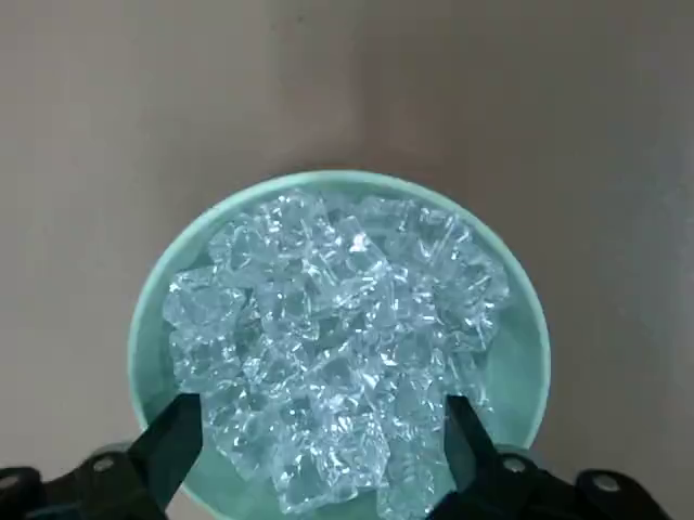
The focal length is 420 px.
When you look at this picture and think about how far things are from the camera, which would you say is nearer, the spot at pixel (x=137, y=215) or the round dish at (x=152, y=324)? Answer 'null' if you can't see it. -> the round dish at (x=152, y=324)
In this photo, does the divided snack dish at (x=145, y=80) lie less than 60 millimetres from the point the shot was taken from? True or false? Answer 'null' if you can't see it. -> null
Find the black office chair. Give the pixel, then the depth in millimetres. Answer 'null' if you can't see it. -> null
